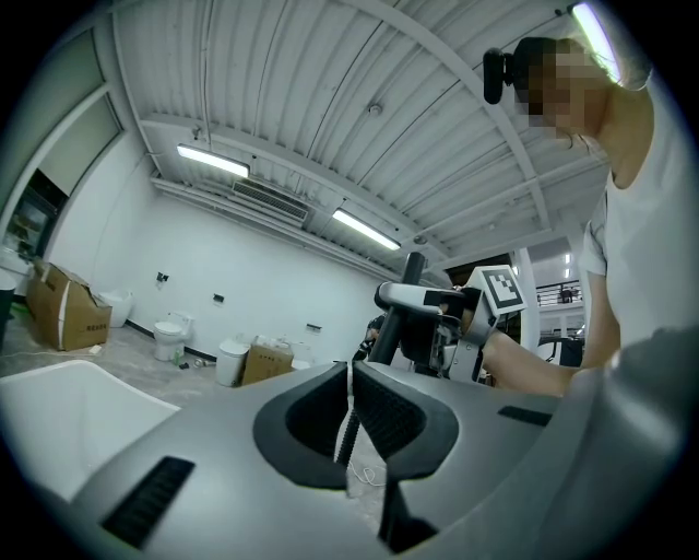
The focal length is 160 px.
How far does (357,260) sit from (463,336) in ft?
10.630

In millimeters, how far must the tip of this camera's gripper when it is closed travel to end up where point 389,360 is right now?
113

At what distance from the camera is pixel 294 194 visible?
2.298m

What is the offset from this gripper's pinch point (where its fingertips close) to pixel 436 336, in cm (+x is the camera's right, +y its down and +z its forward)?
(11.2, 2.4, 9.3)

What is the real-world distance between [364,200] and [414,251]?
1.666 meters

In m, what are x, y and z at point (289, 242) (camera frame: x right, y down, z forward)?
(-1.145, -0.735, 3.089)

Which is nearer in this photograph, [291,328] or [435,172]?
[435,172]

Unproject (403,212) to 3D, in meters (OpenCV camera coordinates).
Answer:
(0.827, -1.005, 2.300)

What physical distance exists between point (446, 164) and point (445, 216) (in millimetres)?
839

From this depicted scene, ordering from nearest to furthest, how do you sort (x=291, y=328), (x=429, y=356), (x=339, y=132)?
(x=429, y=356), (x=339, y=132), (x=291, y=328)

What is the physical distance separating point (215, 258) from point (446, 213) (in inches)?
148.95

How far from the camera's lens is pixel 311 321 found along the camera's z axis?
3.116 metres

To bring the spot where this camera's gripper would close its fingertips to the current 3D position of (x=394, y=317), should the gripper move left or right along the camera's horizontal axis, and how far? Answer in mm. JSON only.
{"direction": "right", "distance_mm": 54}

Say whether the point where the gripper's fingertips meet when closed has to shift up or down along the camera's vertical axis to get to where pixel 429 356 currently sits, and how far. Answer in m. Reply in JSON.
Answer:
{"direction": "down", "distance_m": 0.052}

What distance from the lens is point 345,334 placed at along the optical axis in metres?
3.408

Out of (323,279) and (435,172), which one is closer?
(435,172)

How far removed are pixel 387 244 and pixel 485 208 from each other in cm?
151.7

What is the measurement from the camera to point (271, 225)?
2643mm

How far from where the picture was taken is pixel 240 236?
2.681 meters

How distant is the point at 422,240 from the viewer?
222.0cm

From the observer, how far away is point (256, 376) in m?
1.766

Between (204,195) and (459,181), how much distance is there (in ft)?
12.393

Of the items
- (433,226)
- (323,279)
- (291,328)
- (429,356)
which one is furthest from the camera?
(323,279)

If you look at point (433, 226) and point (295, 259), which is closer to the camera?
point (433, 226)

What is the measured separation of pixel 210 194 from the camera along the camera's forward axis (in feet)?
7.148

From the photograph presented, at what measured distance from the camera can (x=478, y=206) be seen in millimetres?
1497

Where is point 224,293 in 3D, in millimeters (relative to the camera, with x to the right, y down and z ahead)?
(-2129, 240, 2441)
